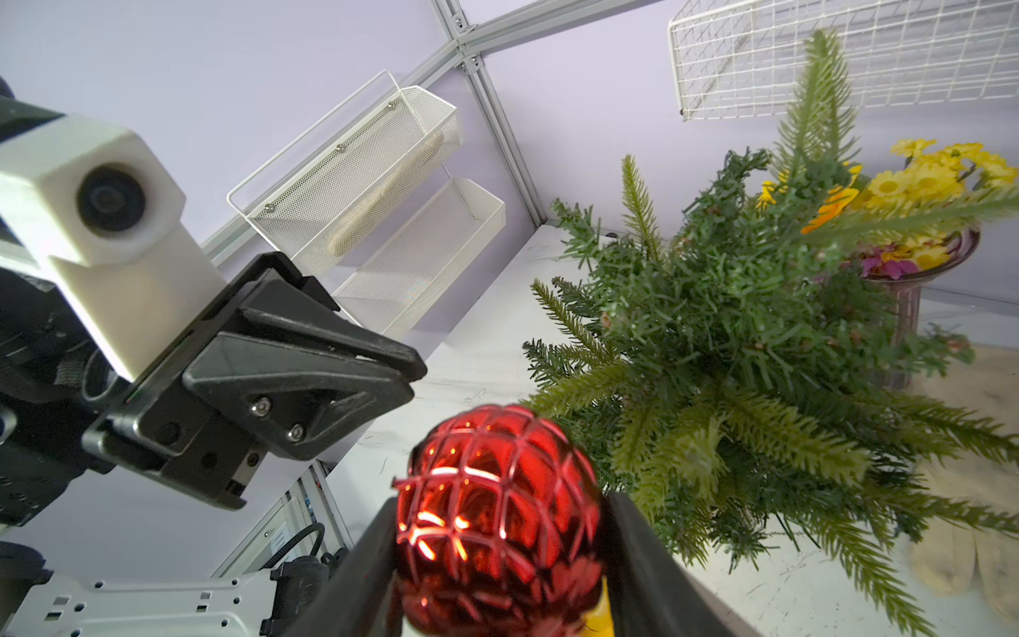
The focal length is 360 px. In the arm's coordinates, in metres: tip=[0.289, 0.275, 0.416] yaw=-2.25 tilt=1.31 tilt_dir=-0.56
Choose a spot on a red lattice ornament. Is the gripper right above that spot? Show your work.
Red lattice ornament: pixel (500, 498)
Spot straight below the gripper: (505, 516)
Error right in the image ≈ 0.011 m
Error up in the image ≈ -0.008 m (as if seen from straight overhead; perspective puts the point's pixel above the landing spot)
Image right, in the arm's axes = (cos(yaw), sin(yaw)) = (cos(-2.25), sin(-2.25)) = (-0.628, -0.778)
Image up, in the arm's axes = (-sin(yaw), cos(yaw)) = (0.778, -0.628)
Move = error right · image right + error up · image up = 0.011 · (-0.628, -0.778) + (-0.008) · (0.778, -0.628) = (-0.013, -0.004) m
New position = tip + move = (0.289, 0.275) + (-0.013, -0.004) = (0.276, 0.271) m
Distance to move = √((-0.013)² + (-0.004)²) = 0.014 m
Lined up (within 0.02 m)? 0.014 < 0.02, so yes
